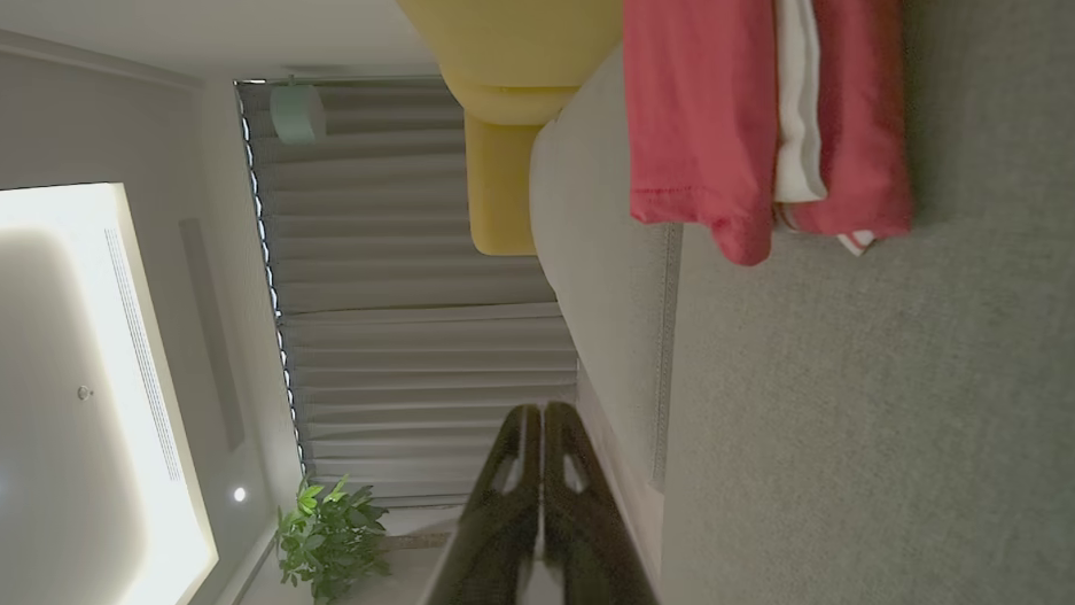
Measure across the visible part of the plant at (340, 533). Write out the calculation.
Actual size ≈ 71.9 cm
Endpoints: (282, 580), (376, 506)
Apparent size = sqrt((376 - 282)^2 + (580 - 506)^2) = 120 px
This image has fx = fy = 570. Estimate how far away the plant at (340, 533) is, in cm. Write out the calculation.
Distance from the camera = focal length * actual size / apparent size = 570 * 71.9 / 120 = 341.5 cm
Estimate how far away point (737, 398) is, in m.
0.27
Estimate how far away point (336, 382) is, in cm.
398.4
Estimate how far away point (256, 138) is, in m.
3.43
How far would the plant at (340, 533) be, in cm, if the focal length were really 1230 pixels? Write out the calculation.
Distance from the camera = focal length * actual size / apparent size = 1230 * 71.9 / 120 = 737.0 cm
